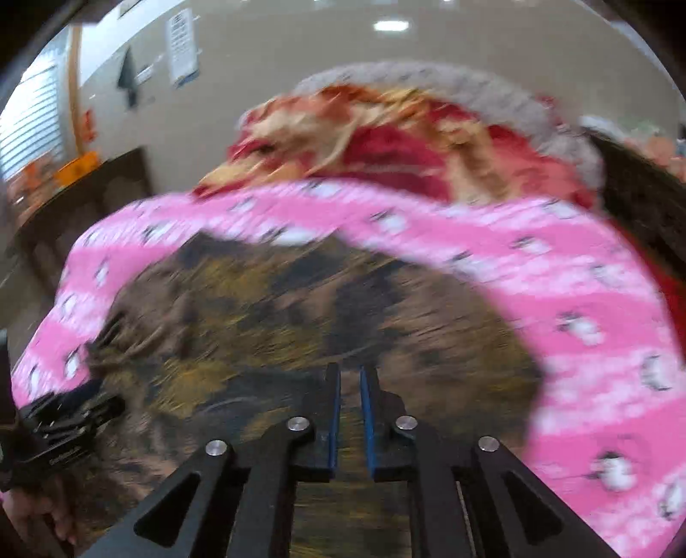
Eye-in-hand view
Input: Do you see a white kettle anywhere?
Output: No
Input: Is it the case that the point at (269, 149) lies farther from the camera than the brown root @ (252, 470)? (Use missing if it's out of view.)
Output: missing
